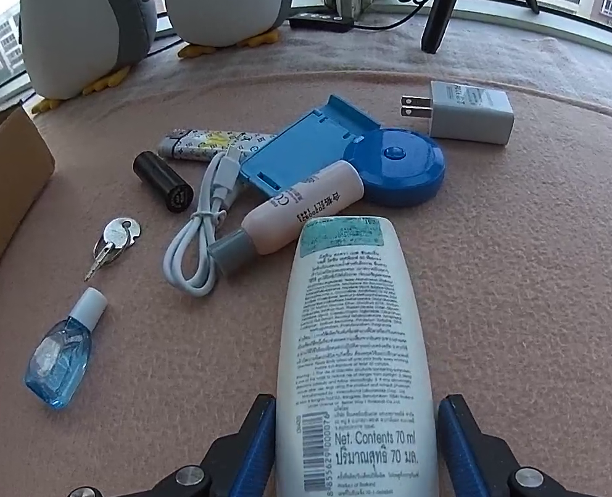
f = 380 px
<question>Estimate the camera's range to the black cylinder at (163, 173).
a: 193 mm
b: 111 mm</question>
<answer>a</answer>
<question>i need the depth for the blue case at (357, 155)
a: 367 mm
b: 742 mm
c: 181 mm</question>
<answer>c</answer>
<question>distance from the black cylinder at (163, 173) to the key at (113, 241)?
a: 22 mm
b: 44 mm</question>
<answer>b</answer>
<question>How far away from the viewer does the key at (113, 241) sit?
a: 38 mm
b: 64 mm
c: 183 mm
d: 108 mm</question>
<answer>c</answer>
<question>Which is closer: the pink tube at (295, 213), the charger at (462, 111)?
a: the pink tube
b: the charger</question>
<answer>a</answer>
<question>Does the small blue bottle at (61, 352) fall at a range of less than 200 mm from the camera?
a: No
b: Yes</question>
<answer>b</answer>
<question>how far apart the blue case at (357, 155) and the charger at (462, 111)
a: 66 mm
b: 31 mm</question>
<answer>a</answer>
